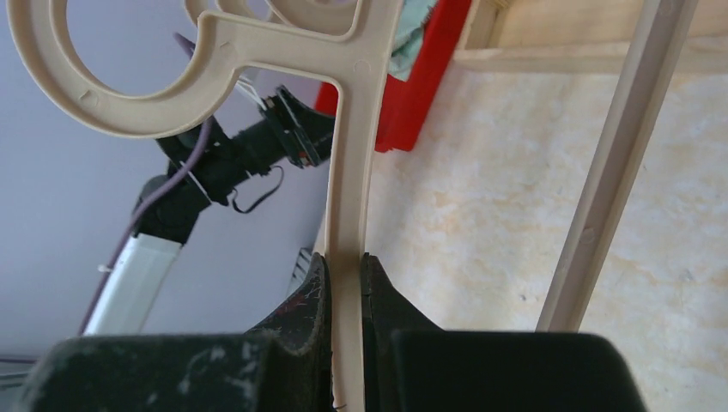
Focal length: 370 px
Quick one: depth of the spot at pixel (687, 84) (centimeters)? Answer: 38 cm or so.
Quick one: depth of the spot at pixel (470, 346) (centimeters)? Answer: 3 cm or so.
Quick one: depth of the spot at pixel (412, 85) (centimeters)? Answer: 60 cm or so.
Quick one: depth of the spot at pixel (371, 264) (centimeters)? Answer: 13 cm or so.
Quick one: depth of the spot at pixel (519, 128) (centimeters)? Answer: 52 cm or so.
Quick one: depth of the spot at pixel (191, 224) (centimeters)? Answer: 44 cm or so.
